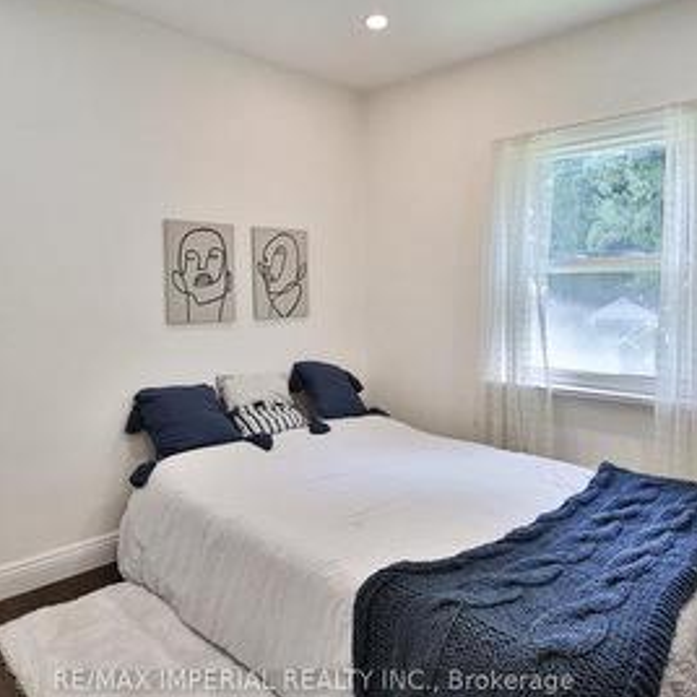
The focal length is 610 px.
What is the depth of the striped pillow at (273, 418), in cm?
310.0
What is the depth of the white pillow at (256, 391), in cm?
319.3
